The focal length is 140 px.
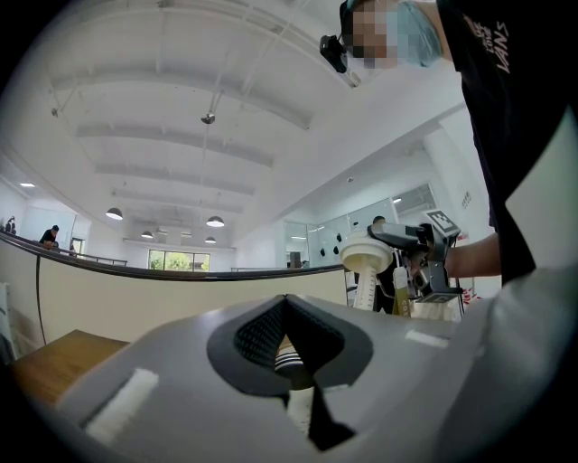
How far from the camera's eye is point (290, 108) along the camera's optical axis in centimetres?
201.6

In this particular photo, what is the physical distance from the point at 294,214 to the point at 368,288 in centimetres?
432.3

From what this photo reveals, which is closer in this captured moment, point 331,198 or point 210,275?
point 210,275

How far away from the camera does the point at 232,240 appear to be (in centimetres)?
567.4

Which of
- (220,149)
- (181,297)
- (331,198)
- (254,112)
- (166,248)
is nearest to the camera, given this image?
(181,297)

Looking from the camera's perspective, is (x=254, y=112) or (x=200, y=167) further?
(x=200, y=167)

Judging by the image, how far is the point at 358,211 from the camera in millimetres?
3346

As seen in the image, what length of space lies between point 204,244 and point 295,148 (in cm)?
540.2

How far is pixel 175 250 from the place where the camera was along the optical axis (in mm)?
4916

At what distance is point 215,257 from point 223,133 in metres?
4.833

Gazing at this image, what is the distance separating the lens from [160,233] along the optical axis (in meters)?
4.552

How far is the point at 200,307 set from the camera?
0.435 meters

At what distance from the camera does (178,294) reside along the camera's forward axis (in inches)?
15.96

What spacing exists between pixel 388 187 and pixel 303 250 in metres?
2.814

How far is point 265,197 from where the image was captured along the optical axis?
11.728 feet

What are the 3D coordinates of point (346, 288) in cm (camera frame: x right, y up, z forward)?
(43.6, -43.5, 90.3)

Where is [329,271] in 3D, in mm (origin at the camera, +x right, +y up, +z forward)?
(277, -276, 846)

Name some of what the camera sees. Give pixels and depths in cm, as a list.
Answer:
- lid (367, 255): 18.8 cm
